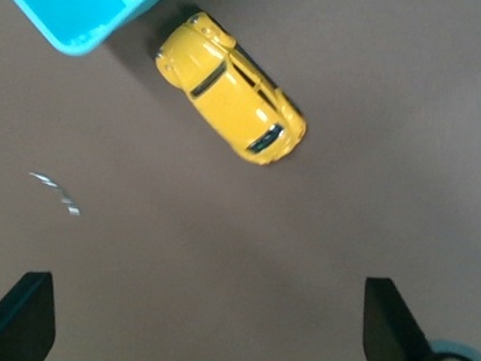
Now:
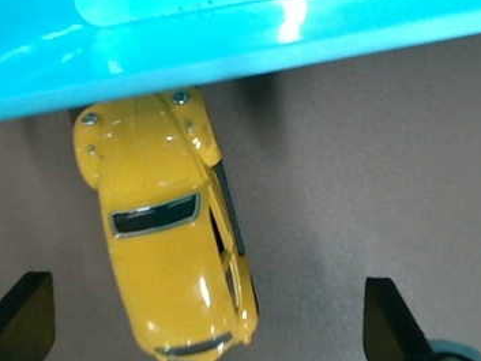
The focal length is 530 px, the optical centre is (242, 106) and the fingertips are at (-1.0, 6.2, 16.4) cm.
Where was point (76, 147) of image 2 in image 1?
[160, 70]
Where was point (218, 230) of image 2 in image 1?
[245, 74]
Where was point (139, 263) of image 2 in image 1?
[209, 108]
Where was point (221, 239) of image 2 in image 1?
[249, 78]
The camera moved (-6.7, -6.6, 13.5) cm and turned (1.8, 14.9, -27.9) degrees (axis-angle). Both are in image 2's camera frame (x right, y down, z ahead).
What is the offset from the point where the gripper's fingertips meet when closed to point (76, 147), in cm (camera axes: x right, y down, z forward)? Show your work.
In image 1: (160, 70)
Lens distortion: small
Corrected for the turn = (160, 70) rotated by (-1.8, -14.9, 27.9) degrees = (41, 13)
Shift in y = 13 - 147 = -134 px
Pixels from centre = 13 - 106 = -93 px
Depth = (focal length * move down - pixels from centre * move ahead) / shift = (530 * (-6.6) - (-93) * 13.5) / (-134) = (-3498 - (-1255.5)) / (-134) = -2242.5 / (-134) = 16.7 cm
Right of the camera = (x - centre x) * depth / focal length = (76 - 242) * 16.7 / 530 = -5.2 cm
Down from the camera = (y - centre y) * depth / focal length = (147 - 106) * 16.7 / 530 = 1.3 cm
From the fingertips = (right, down, depth) - fingertips = (-5.2, 1.3, 16.7) - (-1.0, 6.2, 16.4) = (-4.2, -4.9, 0.3) cm
Between the fingers? no
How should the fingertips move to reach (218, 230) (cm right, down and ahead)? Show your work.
In image 1: (245, 74)
Lens distortion: small
Corrected for the turn = (245, 74) rotated by (-1.8, -14.9, 27.9) degrees = (121, 61)
Shift in y = 61 - 230 = -169 px
Pixels from centre = 61 - 106 = -45 px
Depth = (focal length * move down - pixels from centre * move ahead) / shift = (530 * (-6.6) - (-45) * 13.5) / (-169) = (-3498 - (-607.5)) / (-169) = -2890.5 / (-169) = 17.1 cm
Right of the camera = (x - centre x) * depth / focal length = (218 - 242) * 17.1 / 530 = -0.8 cm
Down from the camera = (y - centre y) * depth / focal length = (230 - 106) * 17.1 / 530 = 4.0 cm
From the fingertips = (right, down, depth) - fingertips = (-0.8, 4.0, 17.1) - (-1.0, 6.2, 16.4) = (0.2, -2.2, 0.7) cm
Between the fingers? no
